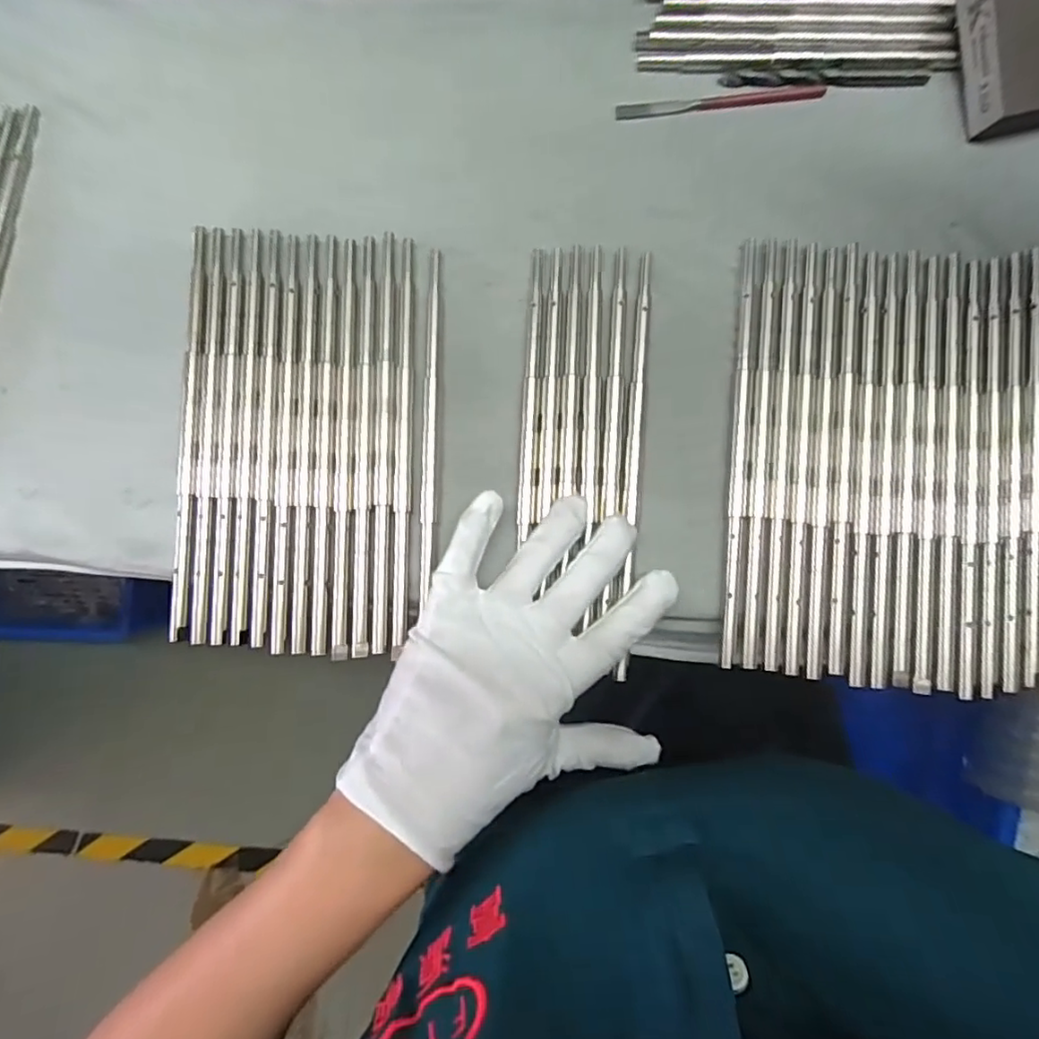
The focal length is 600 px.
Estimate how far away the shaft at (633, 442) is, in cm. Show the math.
Edges: (644, 253), (620, 680)
Actual size ≈ 21.3 cm
Size in pixels = √((644 − 620)² + (680 − 253)²) = 428 px
Distance from the camera = focal length × actual size / size in pixels = 600 × 21.3 / 428 = 29.9 cm
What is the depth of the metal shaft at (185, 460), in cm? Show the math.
Edges: (201, 227), (180, 641)
Actual size ≈ 21.1 cm
Size in pixels = √((201 − 180)² + (641 − 227)²) = 415 px
Distance from the camera = focal length × actual size / size in pixels = 600 × 21.1 / 415 = 30.5 cm
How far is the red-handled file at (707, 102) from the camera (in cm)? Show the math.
Edges: (614, 114), (826, 89)
Actual size ≈ 11.2 cm
Size in pixels = √((826 − 614)² + (114 − 89)²) = 213 px
Distance from the camera = focal length × actual size / size in pixels = 600 × 11.2 / 213 = 31.5 cm
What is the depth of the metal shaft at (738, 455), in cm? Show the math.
Edges: (749, 243), (727, 667)
Actual size ≈ 20.8 cm
Size in pixels = √((749 − 727)² + (667 − 243)²) = 425 px
Distance from the camera = focal length × actual size / size in pixels = 600 × 20.8 / 425 = 29.4 cm
